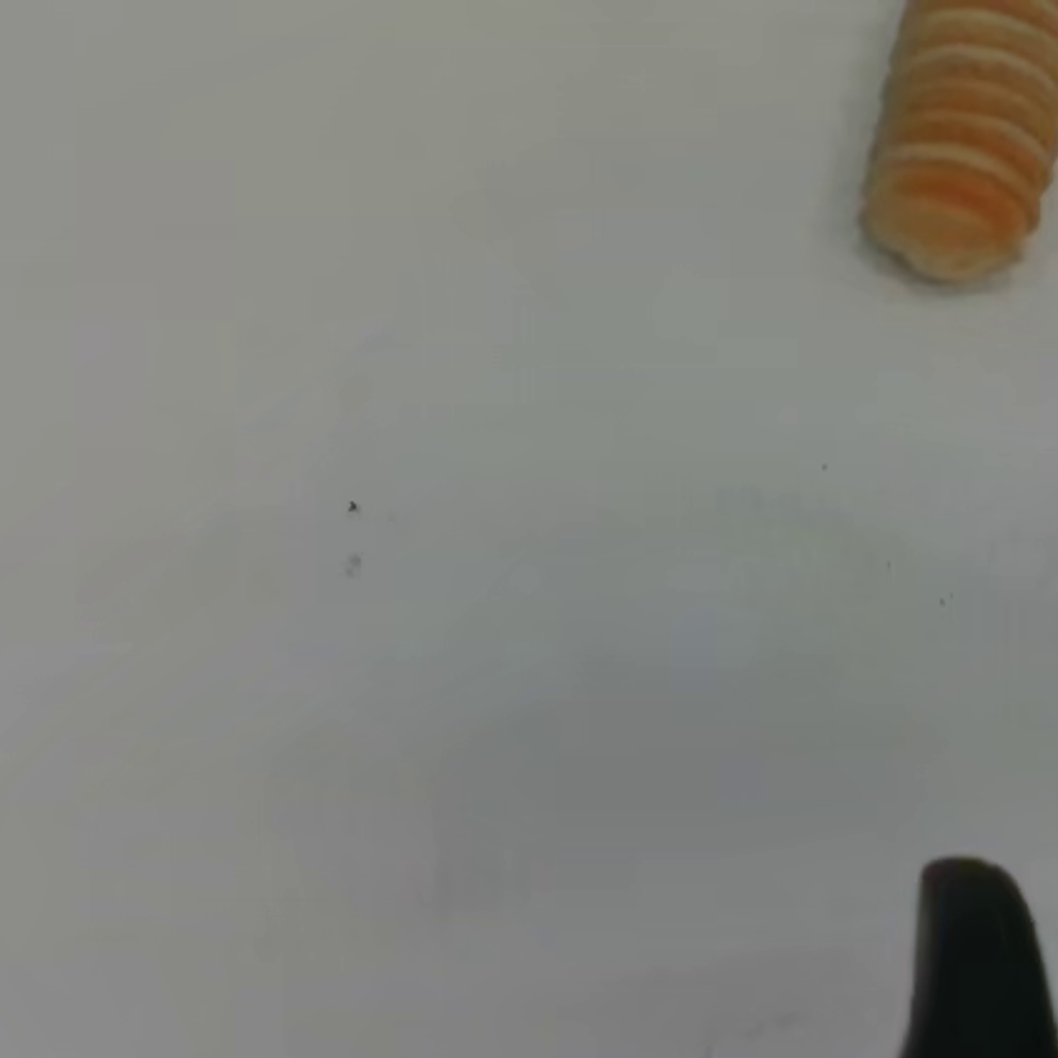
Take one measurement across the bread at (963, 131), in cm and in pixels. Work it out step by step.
True span ~ 6.0 cm
Opposite edges: (884, 115), (1056, 150)
Span in the image = sqrt((1056 - 884)**2 + (150 - 115)**2) = 176 px
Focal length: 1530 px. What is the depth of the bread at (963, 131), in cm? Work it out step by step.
Distance = focal length * true span / span in the image = 1530 * 6.0 / 176 = 52.2 cm
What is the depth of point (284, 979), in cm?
42.9
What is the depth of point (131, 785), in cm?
45.7
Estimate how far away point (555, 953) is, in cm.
43.0
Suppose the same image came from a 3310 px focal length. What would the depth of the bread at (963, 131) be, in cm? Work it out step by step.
Distance = focal length * true span / span in the image = 3310 * 6.0 / 176 = 112.8 cm
